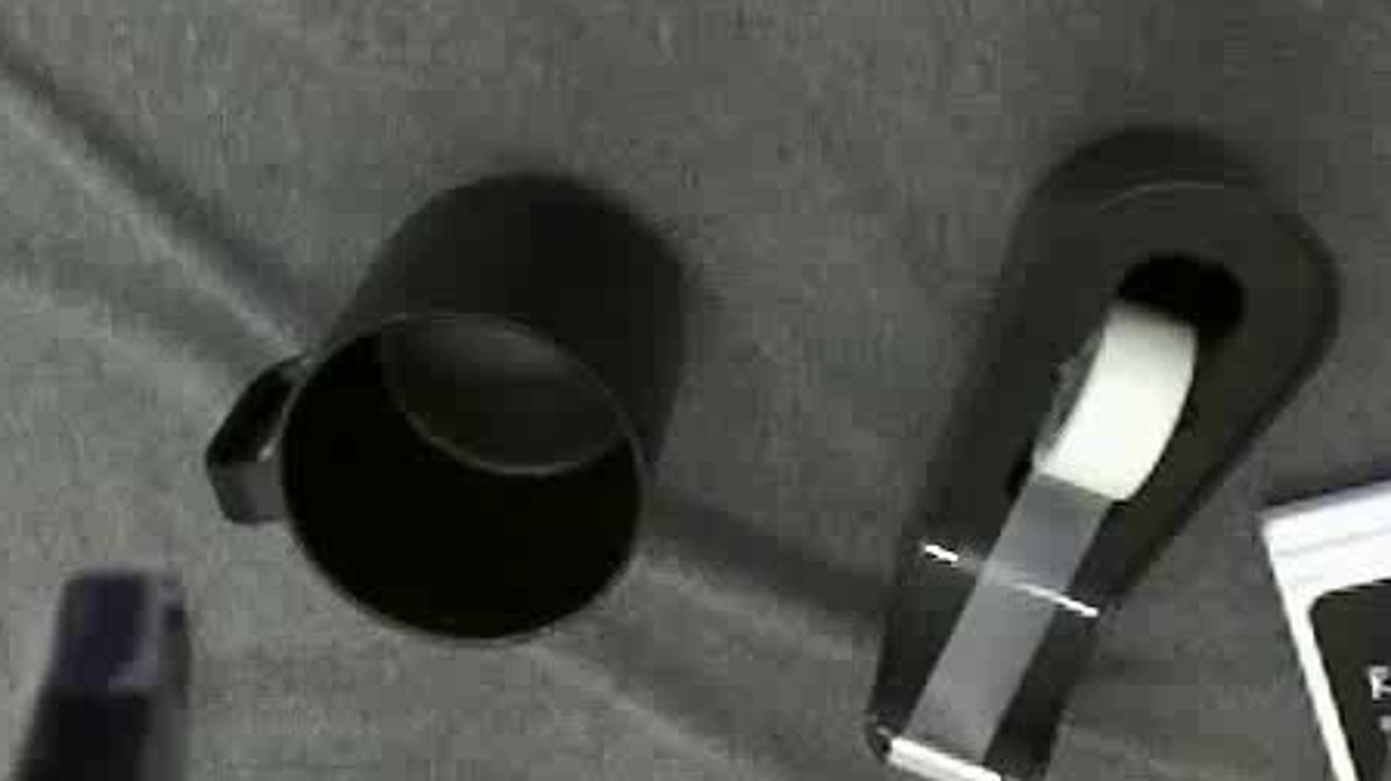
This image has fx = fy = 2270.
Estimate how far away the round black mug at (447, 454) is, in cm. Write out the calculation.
Real size ≈ 11.8 cm
Edges: (354, 596), (615, 204)
Size in the image = √((615 − 354)² + (596 − 204)²) = 471 px
Depth = focal length × real size / size in the image = 2270 × 11.8 / 471 = 56.9 cm
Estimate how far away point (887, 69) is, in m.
0.540
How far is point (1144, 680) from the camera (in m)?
0.596
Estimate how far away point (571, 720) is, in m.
0.644
